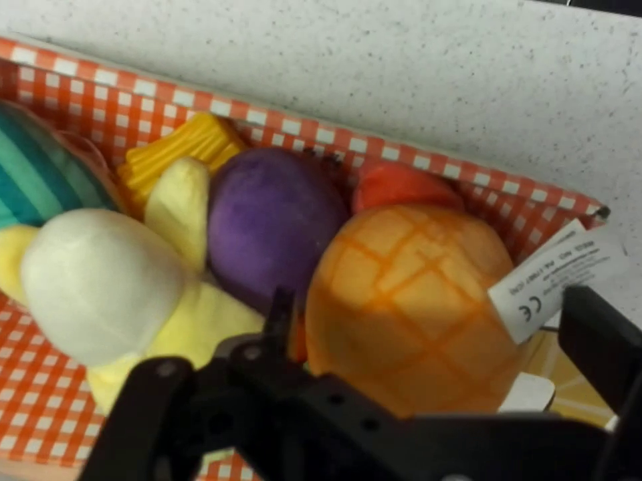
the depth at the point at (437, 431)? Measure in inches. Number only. 3.5
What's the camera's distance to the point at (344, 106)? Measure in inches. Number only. 9.6
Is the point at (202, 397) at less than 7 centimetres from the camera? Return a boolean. False
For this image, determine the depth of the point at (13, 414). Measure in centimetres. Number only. 22.4
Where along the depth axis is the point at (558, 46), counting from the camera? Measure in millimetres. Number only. 232
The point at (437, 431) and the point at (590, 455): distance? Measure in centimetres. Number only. 2.6
